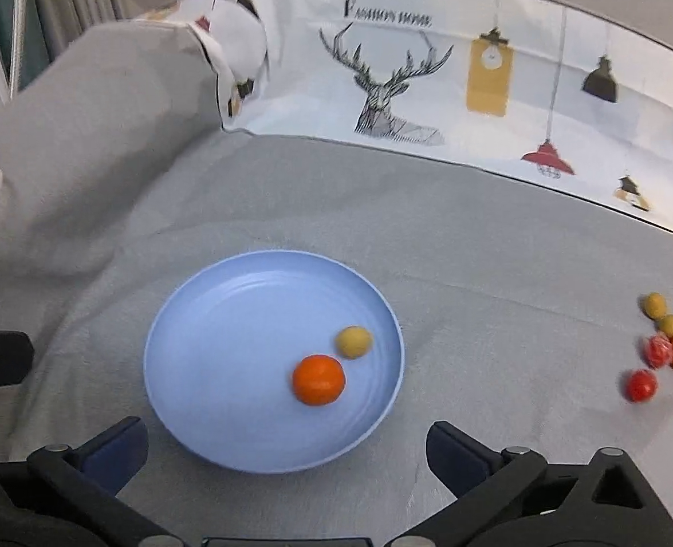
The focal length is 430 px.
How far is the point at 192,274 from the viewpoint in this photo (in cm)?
39.0

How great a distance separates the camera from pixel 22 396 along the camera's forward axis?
27.3 centimetres

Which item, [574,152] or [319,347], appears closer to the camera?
[319,347]

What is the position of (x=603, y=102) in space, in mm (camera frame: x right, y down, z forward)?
(393, -258, 502)

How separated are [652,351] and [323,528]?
34.3 centimetres

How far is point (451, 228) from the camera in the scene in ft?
1.467

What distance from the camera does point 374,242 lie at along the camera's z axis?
430mm

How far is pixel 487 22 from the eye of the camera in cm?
50.6

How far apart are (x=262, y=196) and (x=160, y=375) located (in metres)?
0.245

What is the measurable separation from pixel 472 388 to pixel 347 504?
135mm

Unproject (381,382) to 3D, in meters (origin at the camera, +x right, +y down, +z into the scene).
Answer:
(0.034, 0.081, 0.315)

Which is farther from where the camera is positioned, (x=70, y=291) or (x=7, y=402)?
(x=70, y=291)

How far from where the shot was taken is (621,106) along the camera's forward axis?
49.3 cm

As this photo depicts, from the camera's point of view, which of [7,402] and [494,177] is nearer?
[7,402]

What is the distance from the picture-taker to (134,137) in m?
0.385

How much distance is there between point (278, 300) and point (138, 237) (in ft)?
0.595

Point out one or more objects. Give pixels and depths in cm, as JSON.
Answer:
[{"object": "plate", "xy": [224, 351], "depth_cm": 33.4}, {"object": "yellow-green fruit", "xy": [354, 342], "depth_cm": 32.8}]

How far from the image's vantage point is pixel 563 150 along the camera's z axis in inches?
21.45
